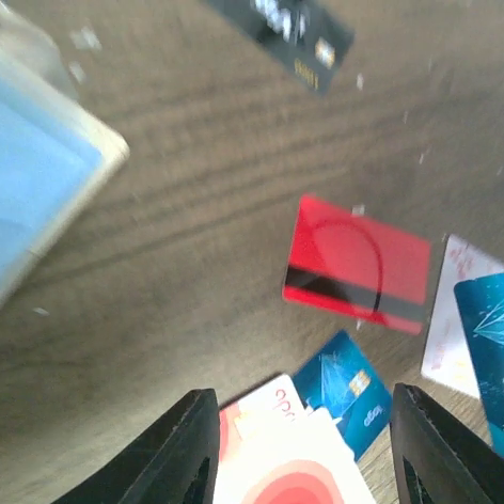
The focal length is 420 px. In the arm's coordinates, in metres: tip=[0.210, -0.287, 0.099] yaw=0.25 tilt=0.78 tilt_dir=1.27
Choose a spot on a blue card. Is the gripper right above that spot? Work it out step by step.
Blue card: pixel (337, 379)
Going straight down, the gripper lands at: (206, 383)
Offset right in the picture ≈ 0.064 m
Offset up in the picture ≈ 0.000 m
Picture right, in the arm's axes = (cos(yaw), sin(yaw)) = (cos(0.25), sin(0.25)) = (0.969, 0.247)
Picture up, in the arm's axes = (-sin(yaw), cos(yaw)) = (-0.247, 0.969)
Move = offset right · picture right + offset up · picture up = 0.064 · (0.969, 0.247) + 0.000 · (-0.247, 0.969) = (0.062, 0.016) m
Target = tip + move = (0.210, -0.287) + (0.062, 0.016) = (0.272, -0.271) m
Length of the move = √(0.062² + 0.016²) = 0.064 m
Lined up (within 0.02 m)? 0.064 ≥ 0.02, so no
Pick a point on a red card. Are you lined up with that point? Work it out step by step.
Red card: pixel (359, 267)
Going straight down, the gripper lands at: (206, 383)
Offset right in the picture ≈ 0.078 m
Offset up in the picture ≈ 0.056 m
Picture right, in the arm's axes = (cos(yaw), sin(yaw)) = (cos(0.25), sin(0.25)) = (0.969, 0.247)
Picture up, in the arm's axes = (-sin(yaw), cos(yaw)) = (-0.247, 0.969)
Move = offset right · picture right + offset up · picture up = 0.078 · (0.969, 0.247) + 0.056 · (-0.247, 0.969) = (0.062, 0.074) m
Target = tip + move = (0.210, -0.287) + (0.062, 0.074) = (0.272, -0.213) m
Length of the move = √(0.062² + 0.074²) = 0.097 m
Lined up (within 0.02 m)? 0.097 ≥ 0.02, so no
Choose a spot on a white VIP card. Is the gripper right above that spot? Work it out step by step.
White VIP card: pixel (446, 363)
Going straight down, the gripper lands at: (206, 383)
Offset right in the picture ≈ 0.136 m
Offset up in the picture ≈ 0.006 m
Picture right, in the arm's axes = (cos(yaw), sin(yaw)) = (cos(0.25), sin(0.25)) = (0.969, 0.247)
Picture up, in the arm's axes = (-sin(yaw), cos(yaw)) = (-0.247, 0.969)
Move = offset right · picture right + offset up · picture up = 0.136 · (0.969, 0.247) + 0.006 · (-0.247, 0.969) = (0.130, 0.039) m
Target = tip + move = (0.210, -0.287) + (0.130, 0.039) = (0.340, -0.248) m
Length of the move = √(0.130² + 0.039²) = 0.136 m
Lined up (within 0.02 m)? 0.136 ≥ 0.02, so no
